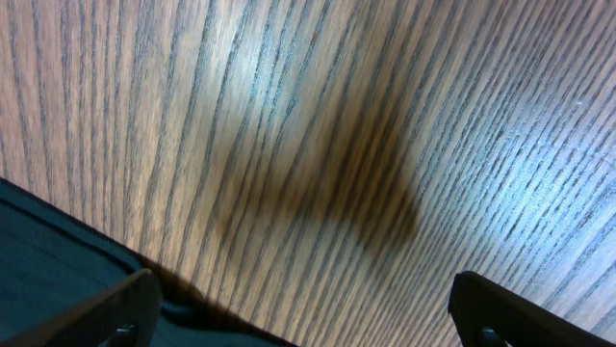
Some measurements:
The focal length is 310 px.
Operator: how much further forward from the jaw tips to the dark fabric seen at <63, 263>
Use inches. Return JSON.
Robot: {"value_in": 1.7}
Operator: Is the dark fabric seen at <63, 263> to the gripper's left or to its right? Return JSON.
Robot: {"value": "left"}
